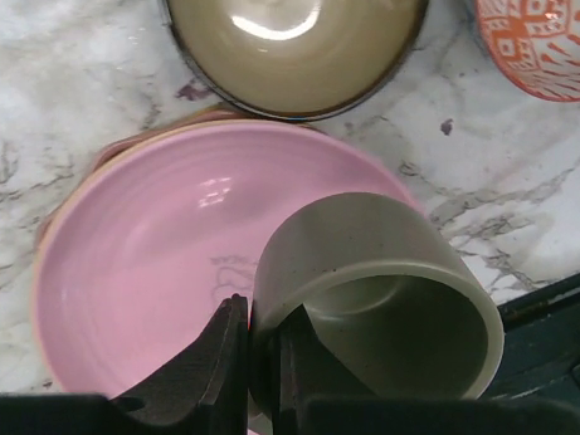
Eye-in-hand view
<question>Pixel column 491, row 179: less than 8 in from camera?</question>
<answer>No</answer>
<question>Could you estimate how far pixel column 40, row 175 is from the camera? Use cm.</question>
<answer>26.4 cm or so.</answer>
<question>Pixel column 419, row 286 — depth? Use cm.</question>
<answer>Estimated at 16.3 cm.</answer>
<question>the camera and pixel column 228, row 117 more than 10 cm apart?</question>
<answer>Yes</answer>
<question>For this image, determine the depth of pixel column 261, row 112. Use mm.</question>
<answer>Roughly 215 mm.</answer>
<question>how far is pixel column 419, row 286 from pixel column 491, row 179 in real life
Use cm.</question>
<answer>Roughly 18.2 cm in a straight line.</answer>
